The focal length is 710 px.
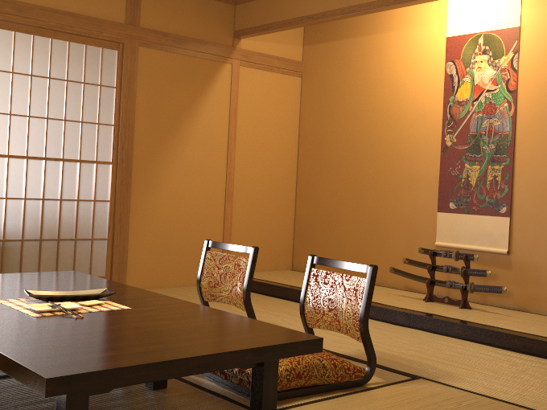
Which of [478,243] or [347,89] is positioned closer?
[478,243]

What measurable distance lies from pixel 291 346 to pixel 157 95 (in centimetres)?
377

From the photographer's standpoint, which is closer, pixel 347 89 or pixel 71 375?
pixel 71 375

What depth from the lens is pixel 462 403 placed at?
119 inches

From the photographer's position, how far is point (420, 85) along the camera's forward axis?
18.7 ft

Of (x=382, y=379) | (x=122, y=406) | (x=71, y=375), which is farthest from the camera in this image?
(x=382, y=379)

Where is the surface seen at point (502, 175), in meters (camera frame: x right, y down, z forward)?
(1.66, -0.21, 5.09)

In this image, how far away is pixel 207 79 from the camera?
6100mm

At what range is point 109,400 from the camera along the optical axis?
288 centimetres

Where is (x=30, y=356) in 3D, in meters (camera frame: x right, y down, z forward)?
(-0.70, 0.43, 2.09)

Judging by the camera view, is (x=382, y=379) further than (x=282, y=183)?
No

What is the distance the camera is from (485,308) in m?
5.02

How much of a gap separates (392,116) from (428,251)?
129 cm

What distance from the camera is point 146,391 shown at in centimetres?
301

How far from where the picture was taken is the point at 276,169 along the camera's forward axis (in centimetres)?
664

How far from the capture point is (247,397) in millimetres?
2992

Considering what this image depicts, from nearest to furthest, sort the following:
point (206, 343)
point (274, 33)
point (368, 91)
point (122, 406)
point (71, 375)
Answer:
point (71, 375)
point (206, 343)
point (122, 406)
point (368, 91)
point (274, 33)

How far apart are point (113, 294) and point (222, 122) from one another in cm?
318

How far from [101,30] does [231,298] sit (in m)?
2.54

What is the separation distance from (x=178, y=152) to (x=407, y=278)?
2146 mm

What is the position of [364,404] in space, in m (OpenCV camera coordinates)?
(0.38, 0.82, 2.95)

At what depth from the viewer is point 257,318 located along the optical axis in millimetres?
4756

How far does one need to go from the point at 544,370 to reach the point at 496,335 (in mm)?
542
